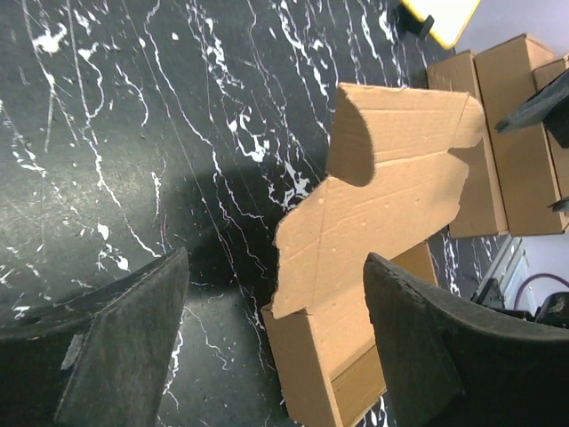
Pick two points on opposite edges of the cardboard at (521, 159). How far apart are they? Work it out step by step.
Physical span ~ 25.9 cm
Edge pixels: (512, 39), (528, 235)
Span in pixels = sqrt((528 - 512)**2 + (235 - 39)**2) = 197 px
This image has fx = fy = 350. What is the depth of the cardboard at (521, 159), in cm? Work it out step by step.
Depth = focal length * physical span / span in pixels = 350 * 25.9 / 197 = 46.0 cm
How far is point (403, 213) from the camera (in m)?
0.283
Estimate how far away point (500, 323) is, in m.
0.073
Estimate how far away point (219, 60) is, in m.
0.269
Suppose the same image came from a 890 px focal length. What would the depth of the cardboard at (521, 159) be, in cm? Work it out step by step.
Depth = focal length * physical span / span in pixels = 890 * 25.9 / 197 = 117.0 cm
